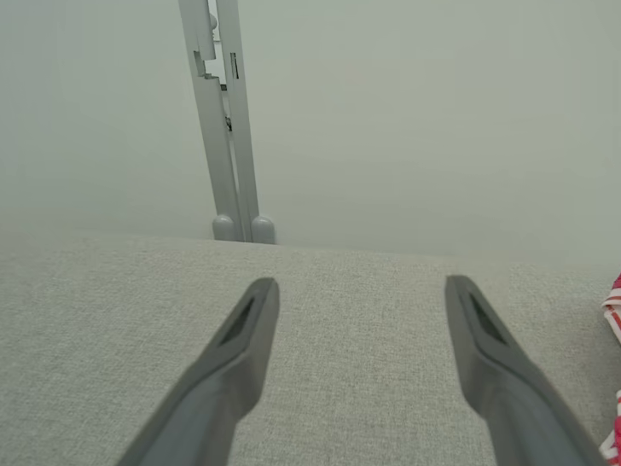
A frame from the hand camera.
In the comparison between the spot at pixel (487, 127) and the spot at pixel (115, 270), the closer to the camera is the spot at pixel (115, 270).
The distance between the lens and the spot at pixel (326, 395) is 9.6 inches.
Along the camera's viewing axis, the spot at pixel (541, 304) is 12.7 inches out.
